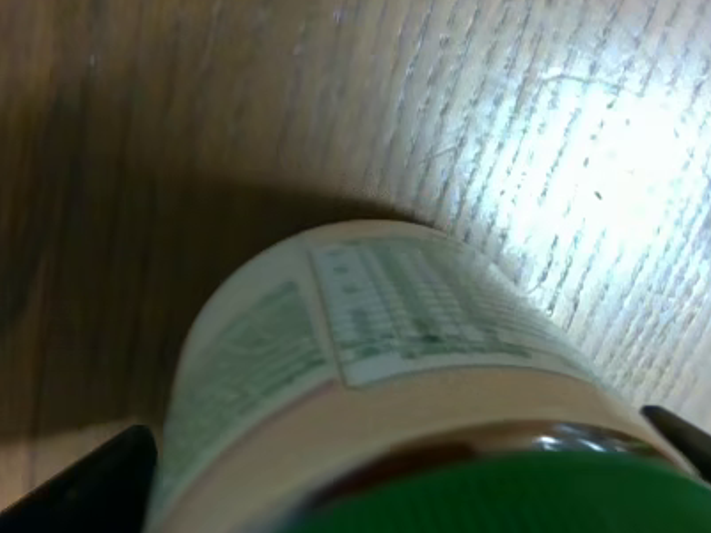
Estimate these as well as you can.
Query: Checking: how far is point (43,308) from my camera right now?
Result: 10.1 cm
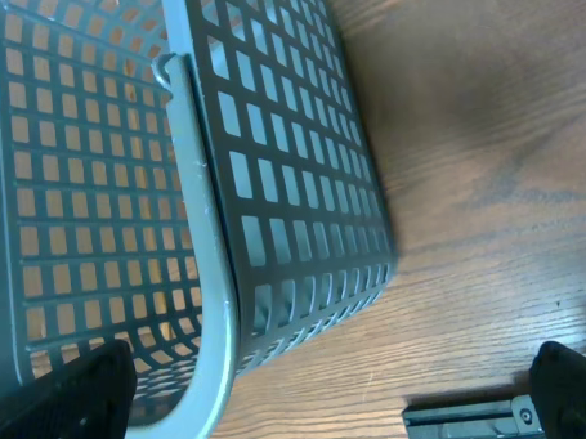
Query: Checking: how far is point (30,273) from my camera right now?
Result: 30.4 cm
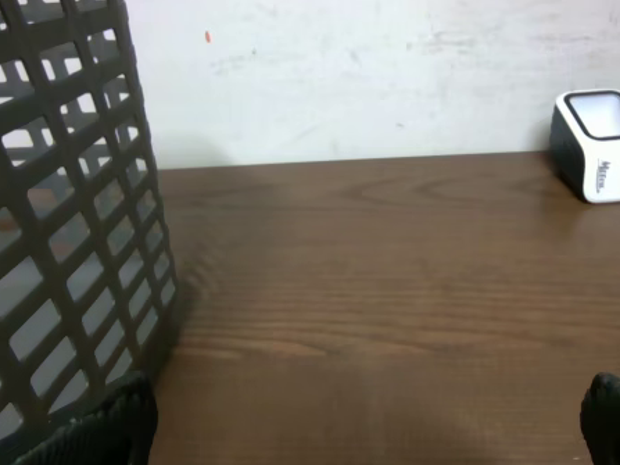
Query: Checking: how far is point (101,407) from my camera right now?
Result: 8.3 cm
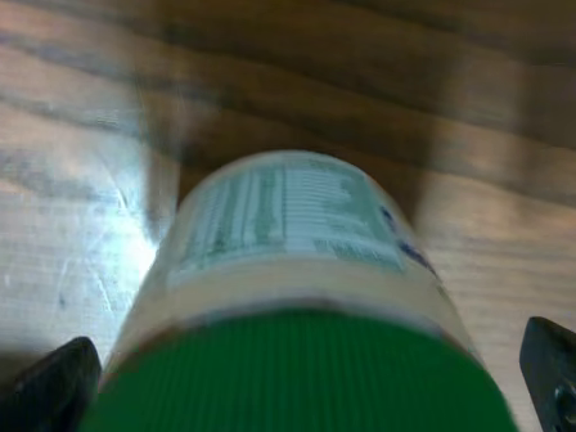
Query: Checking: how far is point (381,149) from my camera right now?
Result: 10.7 cm
